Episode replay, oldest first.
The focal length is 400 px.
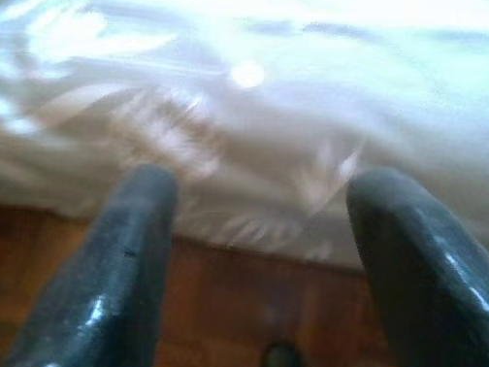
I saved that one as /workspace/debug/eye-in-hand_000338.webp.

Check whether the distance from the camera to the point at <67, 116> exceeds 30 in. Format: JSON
{"answer": false}
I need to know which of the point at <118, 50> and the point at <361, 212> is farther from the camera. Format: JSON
{"answer": "point at <118, 50>"}
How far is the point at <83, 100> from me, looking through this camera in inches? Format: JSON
{"answer_in": 11.4}
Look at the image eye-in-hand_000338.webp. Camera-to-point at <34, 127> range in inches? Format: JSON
{"answer_in": 11.7}
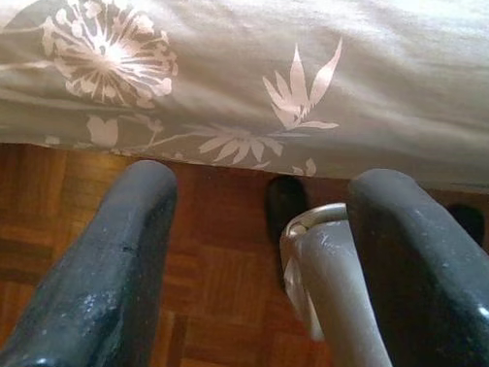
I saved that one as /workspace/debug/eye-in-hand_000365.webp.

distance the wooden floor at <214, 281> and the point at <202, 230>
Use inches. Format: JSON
{"answer_in": 3.8}
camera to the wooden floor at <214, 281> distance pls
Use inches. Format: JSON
{"answer_in": 27.4}
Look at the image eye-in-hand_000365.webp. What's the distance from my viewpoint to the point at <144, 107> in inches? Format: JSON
{"answer_in": 10.2}
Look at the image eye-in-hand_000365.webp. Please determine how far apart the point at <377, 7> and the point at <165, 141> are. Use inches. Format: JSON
{"answer_in": 7.5}
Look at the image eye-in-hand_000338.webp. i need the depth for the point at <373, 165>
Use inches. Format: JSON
{"answer_in": 11.1}
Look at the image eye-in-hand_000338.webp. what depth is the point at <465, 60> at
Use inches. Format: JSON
{"answer_in": 11.4}
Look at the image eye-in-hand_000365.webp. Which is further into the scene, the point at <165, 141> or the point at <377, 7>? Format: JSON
{"answer": "point at <165, 141>"}
